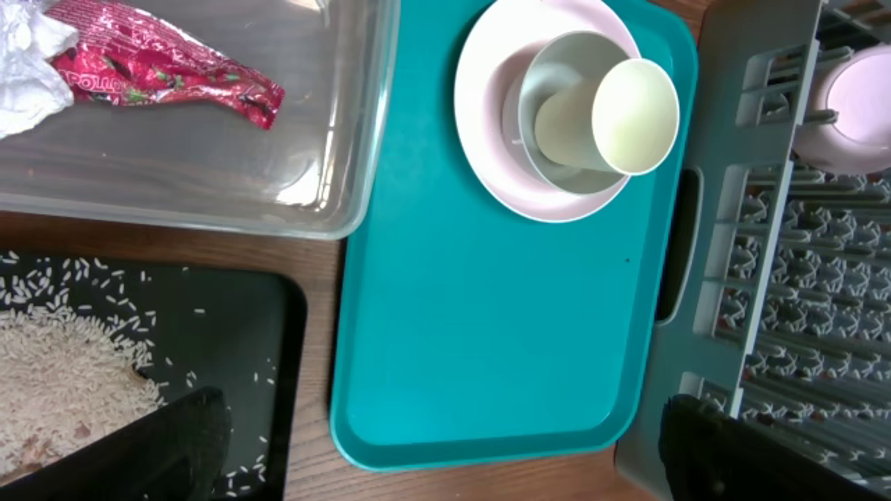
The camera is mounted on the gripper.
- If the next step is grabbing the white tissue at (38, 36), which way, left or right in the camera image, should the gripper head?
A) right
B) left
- B)
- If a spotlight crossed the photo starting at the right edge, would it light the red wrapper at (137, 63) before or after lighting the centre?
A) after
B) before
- A)
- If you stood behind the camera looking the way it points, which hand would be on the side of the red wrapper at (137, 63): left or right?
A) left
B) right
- A)
